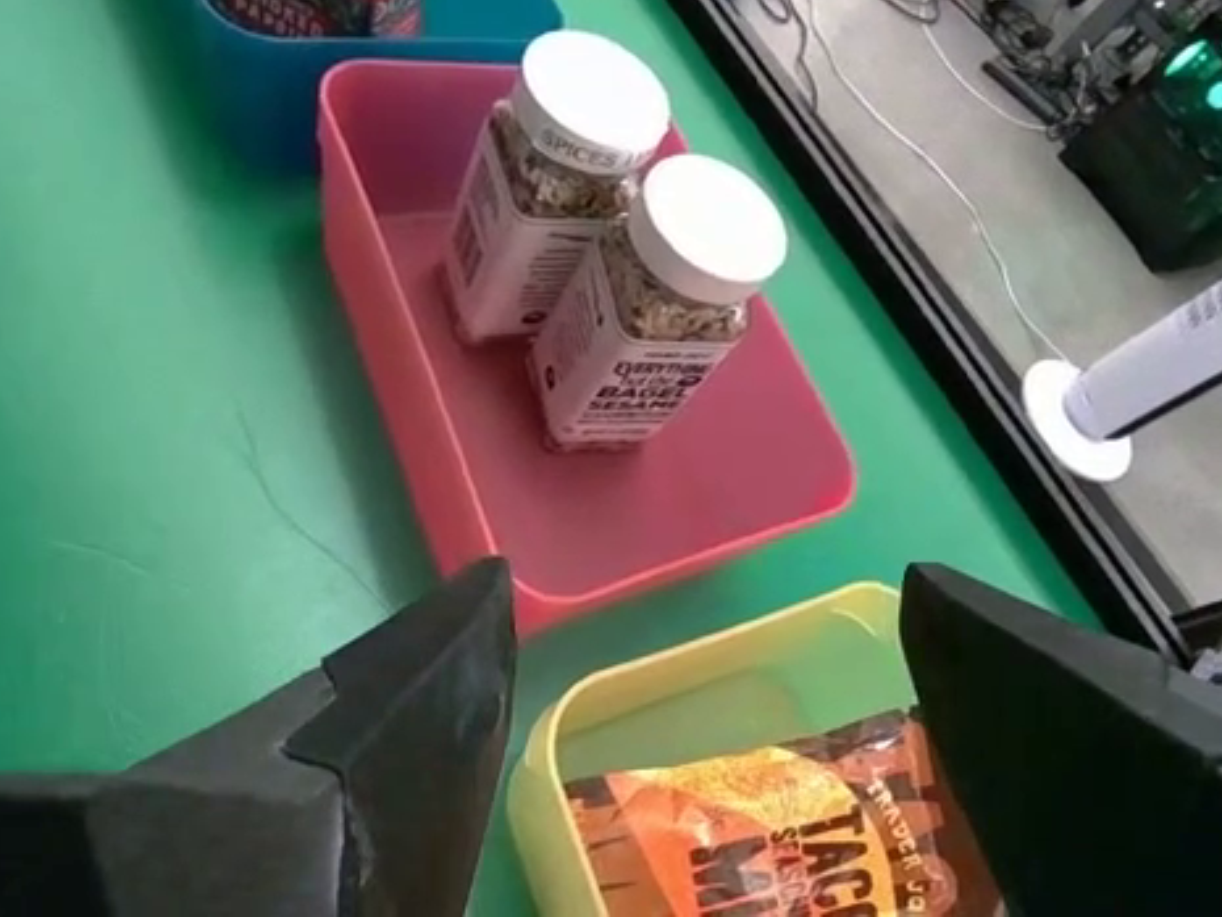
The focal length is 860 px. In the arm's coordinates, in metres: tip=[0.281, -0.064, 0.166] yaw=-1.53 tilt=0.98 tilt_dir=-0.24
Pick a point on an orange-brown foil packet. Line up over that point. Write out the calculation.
Orange-brown foil packet: at (808, 826)
Where the gripper would land: (441, 813)
Offset right in the image ≈ 0.095 m
Offset up in the image ≈ -0.004 m
Image right, in the arm's axes = (cos(yaw), sin(yaw)) = (cos(-1.53), sin(-1.53)) = (0.041, -0.999)
Image up, in the arm's axes = (-sin(yaw), cos(yaw)) = (0.999, 0.041)
Move = offset right × image right + offset up × image up = 0.095 × (0.041, -0.999) + (-0.004) × (0.999, 0.041) = (0.000, -0.095) m
Target = tip + move = (0.281, -0.064) + (0.000, -0.095) = (0.281, -0.159) m
Distance to move = √(0.000² + (-0.095)²) = 0.095 m
Lined up before moving (within 0.02 m)? 0.095 ≥ 0.02, so no
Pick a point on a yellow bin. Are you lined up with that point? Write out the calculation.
Yellow bin: at (779, 679)
Where the gripper would land: (441, 813)
Offset right in the image ≈ 0.106 m
Offset up in the image ≈ 0.047 m
Image right, in the arm's axes = (cos(yaw), sin(yaw)) = (cos(-1.53), sin(-1.53)) = (0.041, -0.999)
Image up, in the arm's axes = (-sin(yaw), cos(yaw)) = (0.999, 0.041)
Move = offset right × image right + offset up × image up = 0.106 × (0.041, -0.999) + 0.047 × (0.999, 0.041) = (0.051, -0.104) m
Target = tip + move = (0.281, -0.064) + (0.051, -0.104) = (0.332, -0.168) m
Distance to move = √(0.051² + (-0.104)²) = 0.116 m
Lined up (within 0.02 m)? 0.116 ≥ 0.02, so no
